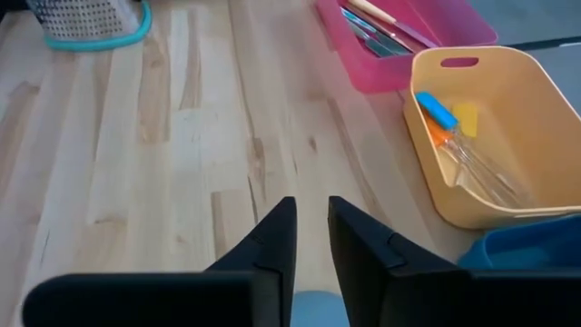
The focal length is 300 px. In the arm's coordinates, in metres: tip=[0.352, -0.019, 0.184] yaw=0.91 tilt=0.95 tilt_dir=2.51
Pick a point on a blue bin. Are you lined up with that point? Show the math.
Blue bin: pixel (539, 245)
Where the gripper would land if lowered straight down: (307, 300)
Gap right in the picture ≈ 0.231 m
Gap up in the picture ≈ 0.049 m
Picture right, in the arm's axes = (cos(yaw), sin(yaw)) = (cos(0.91), sin(0.91)) = (0.614, 0.790)
Picture up, in the arm's axes = (-sin(yaw), cos(yaw)) = (-0.790, 0.614)
Move = gap right · picture right + gap up · picture up = 0.231 · (0.614, 0.790) + 0.049 · (-0.790, 0.614) = (0.103, 0.213) m
New position = tip + move = (0.352, -0.019) + (0.103, 0.213) = (0.455, 0.194) m
Length of the move = √(0.103² + 0.213²) = 0.237 m
Lined up (within 0.02 m)? 0.237 ≥ 0.02, so no
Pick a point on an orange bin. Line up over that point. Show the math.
Orange bin: pixel (493, 77)
Where the gripper would land if lowered straight down: (307, 300)
Gap right in the picture ≈ 0.238 m
Gap up in the picture ≈ 0.247 m
Picture right, in the arm's axes = (cos(yaw), sin(yaw)) = (cos(0.91), sin(0.91)) = (0.614, 0.790)
Picture up, in the arm's axes = (-sin(yaw), cos(yaw)) = (-0.790, 0.614)
Move = gap right · picture right + gap up · picture up = 0.238 · (0.614, 0.790) + 0.247 · (-0.790, 0.614) = (-0.049, 0.340) m
New position = tip + move = (0.352, -0.019) + (-0.049, 0.340) = (0.303, 0.321) m
Length of the move = √((-0.049)² + 0.340²) = 0.344 m
Lined up already (within 0.02 m)? 0.344 ≥ 0.02, so no
